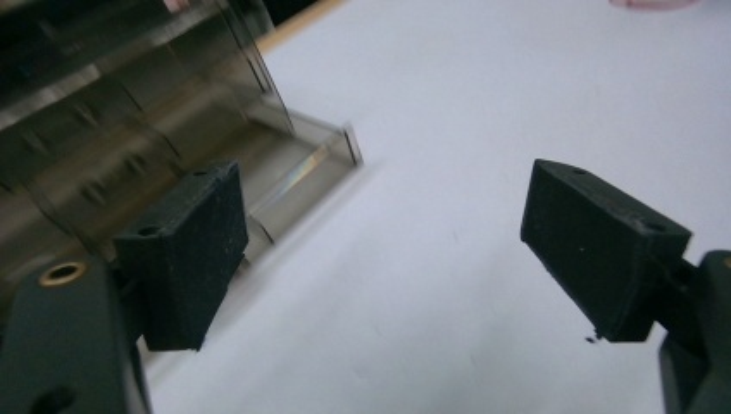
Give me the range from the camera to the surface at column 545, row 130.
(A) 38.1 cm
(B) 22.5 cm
B

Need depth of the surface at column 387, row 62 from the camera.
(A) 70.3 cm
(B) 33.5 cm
B

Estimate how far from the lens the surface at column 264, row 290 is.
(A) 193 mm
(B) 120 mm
A

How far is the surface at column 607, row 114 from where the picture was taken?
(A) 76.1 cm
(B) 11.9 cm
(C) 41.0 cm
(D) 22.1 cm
D

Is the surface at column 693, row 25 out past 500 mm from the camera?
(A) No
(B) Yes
A

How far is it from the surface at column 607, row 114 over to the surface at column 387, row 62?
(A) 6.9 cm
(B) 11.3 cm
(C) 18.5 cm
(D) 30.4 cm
C

